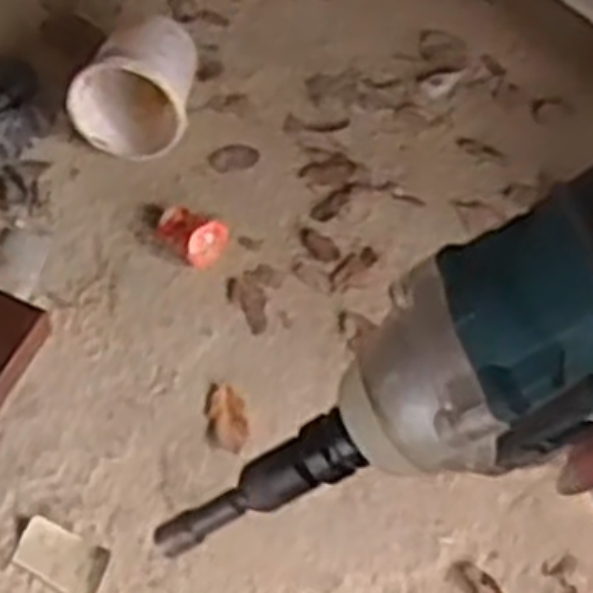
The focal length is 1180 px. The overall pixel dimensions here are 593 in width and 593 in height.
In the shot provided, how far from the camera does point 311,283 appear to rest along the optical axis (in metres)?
1.81

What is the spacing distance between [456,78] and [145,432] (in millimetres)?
814

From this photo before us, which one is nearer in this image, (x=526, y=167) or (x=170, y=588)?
(x=170, y=588)

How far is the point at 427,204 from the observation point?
191.3cm

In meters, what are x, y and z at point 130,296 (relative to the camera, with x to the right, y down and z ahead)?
(-0.255, 0.000, 1.803)

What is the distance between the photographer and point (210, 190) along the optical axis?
1909mm

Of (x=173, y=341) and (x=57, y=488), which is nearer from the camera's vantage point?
(x=57, y=488)

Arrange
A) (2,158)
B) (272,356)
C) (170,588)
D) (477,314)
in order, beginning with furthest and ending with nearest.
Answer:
(2,158), (272,356), (170,588), (477,314)

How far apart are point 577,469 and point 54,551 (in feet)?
4.38

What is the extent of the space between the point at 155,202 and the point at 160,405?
0.35 meters

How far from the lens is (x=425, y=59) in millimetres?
2082

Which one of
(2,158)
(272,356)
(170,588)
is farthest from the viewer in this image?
(2,158)

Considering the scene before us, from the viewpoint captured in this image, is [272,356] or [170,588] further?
[272,356]

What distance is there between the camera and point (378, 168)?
1.94m

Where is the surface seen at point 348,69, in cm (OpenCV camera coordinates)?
(9.2, -39.9, 207.2)

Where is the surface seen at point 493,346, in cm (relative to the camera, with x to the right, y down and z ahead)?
(5.1, 1.3, 30.9)

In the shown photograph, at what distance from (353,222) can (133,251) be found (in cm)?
35.1

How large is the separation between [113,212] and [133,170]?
0.248 feet

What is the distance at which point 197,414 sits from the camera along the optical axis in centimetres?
172.9

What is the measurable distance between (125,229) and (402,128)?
0.49m

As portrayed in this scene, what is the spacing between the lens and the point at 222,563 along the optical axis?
5.178 ft

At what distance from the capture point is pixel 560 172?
6.442 ft

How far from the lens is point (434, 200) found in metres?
1.92
